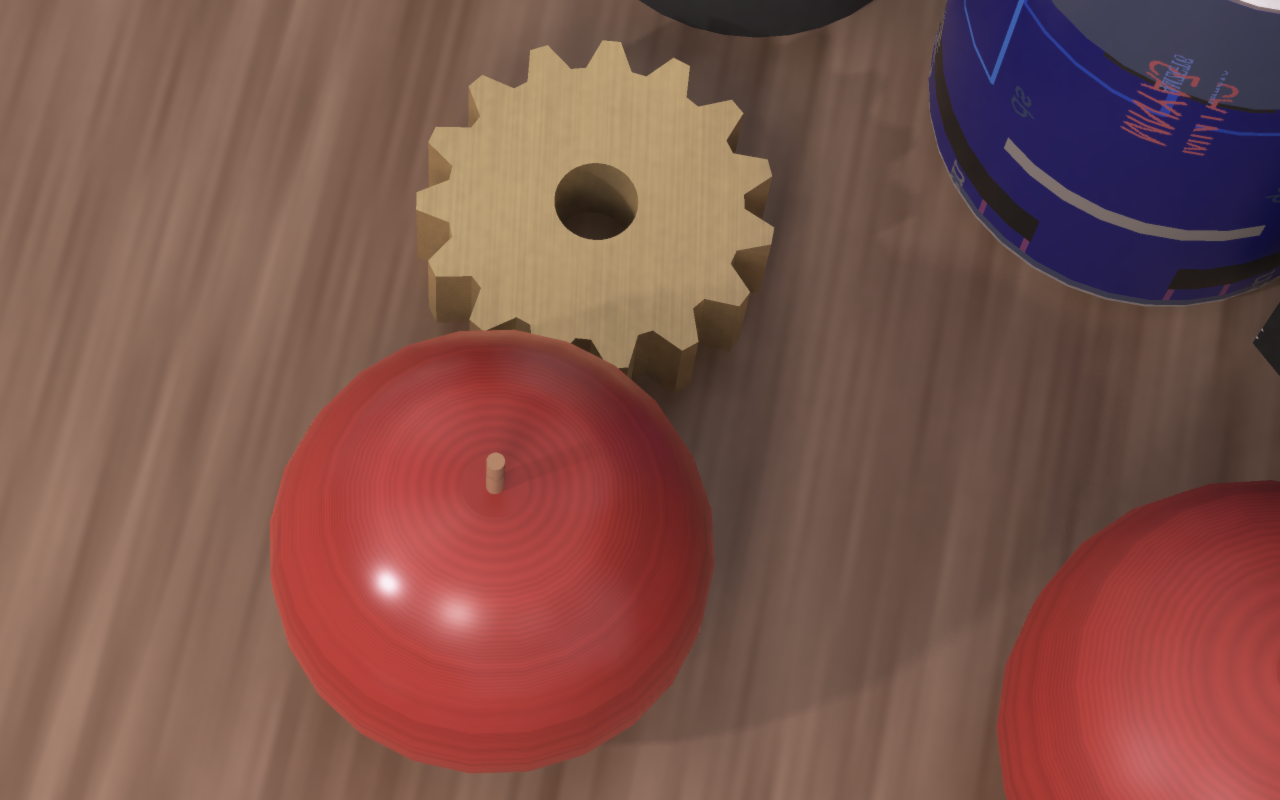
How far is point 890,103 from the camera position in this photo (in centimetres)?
51.8

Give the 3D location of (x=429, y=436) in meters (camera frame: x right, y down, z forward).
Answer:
(-0.029, 0.005, 0.430)

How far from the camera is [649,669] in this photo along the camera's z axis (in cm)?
43.9

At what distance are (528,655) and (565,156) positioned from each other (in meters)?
0.097

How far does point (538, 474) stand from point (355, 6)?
12.3cm

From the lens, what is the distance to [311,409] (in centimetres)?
49.3

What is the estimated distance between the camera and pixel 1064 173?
1.547ft

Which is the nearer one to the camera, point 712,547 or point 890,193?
point 712,547

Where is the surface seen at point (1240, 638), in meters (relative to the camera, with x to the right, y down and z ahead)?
(0.081, 0.032, 0.418)

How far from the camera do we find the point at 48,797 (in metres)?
0.469

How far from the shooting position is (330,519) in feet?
1.417

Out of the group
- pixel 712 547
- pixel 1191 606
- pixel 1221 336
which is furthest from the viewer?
pixel 1221 336

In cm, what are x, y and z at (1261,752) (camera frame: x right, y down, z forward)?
(8.3, 4.7, 41.3)

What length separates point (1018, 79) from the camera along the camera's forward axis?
0.463 metres

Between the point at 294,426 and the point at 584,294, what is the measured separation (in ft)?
0.170

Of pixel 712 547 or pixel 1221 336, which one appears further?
pixel 1221 336

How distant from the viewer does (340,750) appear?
47.4 centimetres

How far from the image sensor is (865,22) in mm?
523

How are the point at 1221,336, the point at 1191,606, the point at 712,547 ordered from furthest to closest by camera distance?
the point at 1221,336, the point at 712,547, the point at 1191,606

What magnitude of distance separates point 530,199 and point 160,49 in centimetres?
7.3

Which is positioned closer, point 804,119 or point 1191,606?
point 1191,606
